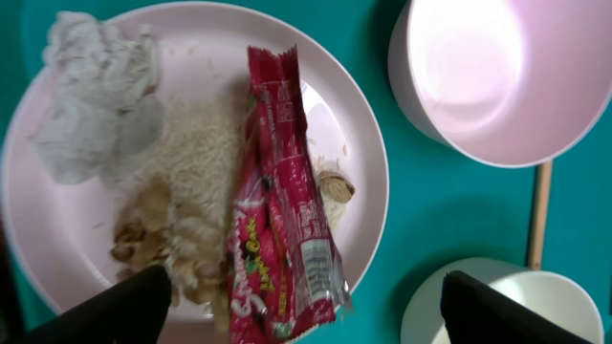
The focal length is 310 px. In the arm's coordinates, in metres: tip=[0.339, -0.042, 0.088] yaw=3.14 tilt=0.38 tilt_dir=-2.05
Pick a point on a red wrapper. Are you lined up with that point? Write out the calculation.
Red wrapper: pixel (290, 288)
Going straight down, the gripper lands at: (283, 229)
Gap right in the image ~ 0.003 m
Gap up in the image ~ -0.031 m
Image right, in the arm's axes = (cos(yaw), sin(yaw)) = (cos(3.14), sin(3.14)) = (-1.000, 0.002)
Image up, in the arm's axes = (-sin(yaw), cos(yaw)) = (-0.002, -1.000)
Move = gap right * image right + gap up * image up = 0.003 * (-1.000, 0.002) + (-0.031) * (-0.002, -1.000) = (-0.003, 0.031) m
Goal = tip + move = (0.339, -0.042) + (-0.003, 0.031) = (0.336, -0.011) m
Length of the move = sqrt((-0.003)**2 + 0.031**2) = 0.031 m
Lined up (within 0.02 m)? 0.031 >= 0.02, so no
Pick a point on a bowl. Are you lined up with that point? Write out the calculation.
Bowl: pixel (500, 66)
Going straight down, the gripper lands at: (283, 229)
Gap right in the image ~ 0.141 m
Gap up in the image ~ 0.089 m
Image right, in the arm's axes = (cos(yaw), sin(yaw)) = (cos(3.14), sin(3.14)) = (-1.000, 0.002)
Image up, in the arm's axes = (-sin(yaw), cos(yaw)) = (-0.002, -1.000)
Move = gap right * image right + gap up * image up = 0.141 * (-1.000, 0.002) + 0.089 * (-0.002, -1.000) = (-0.141, -0.089) m
Goal = tip + move = (0.339, -0.042) + (-0.141, -0.089) = (0.198, -0.131) m
Length of the move = sqrt((-0.141)**2 + (-0.089)**2) = 0.167 m
Lined up (within 0.02 m)? 0.167 >= 0.02, so no
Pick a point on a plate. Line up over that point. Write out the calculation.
Plate: pixel (60, 216)
Going straight down, the gripper lands at: (283, 229)
Gap right in the image ~ -0.110 m
Gap up in the image ~ 0.004 m
Image right, in the arm's axes = (cos(yaw), sin(yaw)) = (cos(3.14), sin(3.14)) = (-1.000, 0.002)
Image up, in the arm's axes = (-sin(yaw), cos(yaw)) = (-0.002, -1.000)
Move = gap right * image right + gap up * image up = -0.110 * (-1.000, 0.002) + 0.004 * (-0.002, -1.000) = (0.110, -0.004) m
Goal = tip + move = (0.339, -0.042) + (0.110, -0.004) = (0.449, -0.046) m
Length of the move = sqrt(0.110**2 + (-0.004)**2) = 0.110 m
Already lined up (within 0.02 m)? 0.110 >= 0.02, so no
